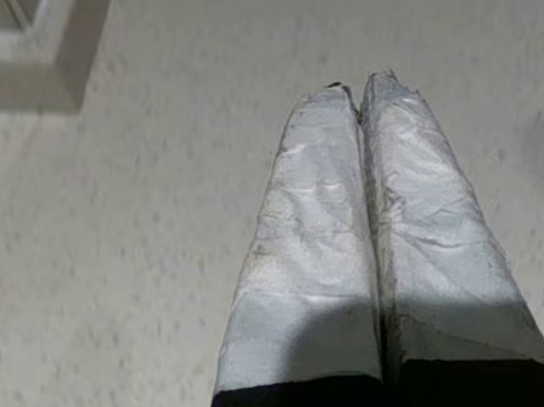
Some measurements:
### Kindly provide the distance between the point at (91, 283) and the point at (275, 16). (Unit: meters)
Close to 0.168 meters.

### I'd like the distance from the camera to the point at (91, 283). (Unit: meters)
Around 0.344 meters.

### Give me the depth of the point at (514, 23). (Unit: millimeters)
I'd estimate 399 millimeters.

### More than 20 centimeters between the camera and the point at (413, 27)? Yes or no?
Yes.

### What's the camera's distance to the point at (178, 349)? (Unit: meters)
0.326 meters or so.

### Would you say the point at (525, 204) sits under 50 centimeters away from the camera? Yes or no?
Yes.

